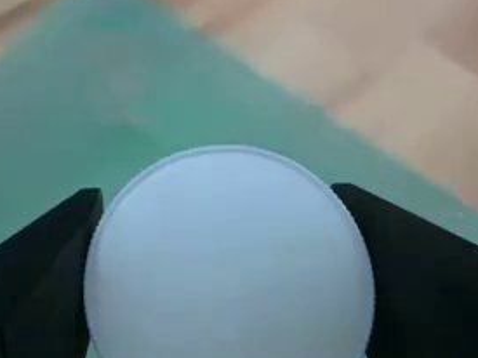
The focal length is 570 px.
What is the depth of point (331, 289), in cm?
8.6
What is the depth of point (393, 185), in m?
0.22
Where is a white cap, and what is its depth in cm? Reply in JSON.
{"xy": [228, 291], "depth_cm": 8.7}
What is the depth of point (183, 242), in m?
0.09
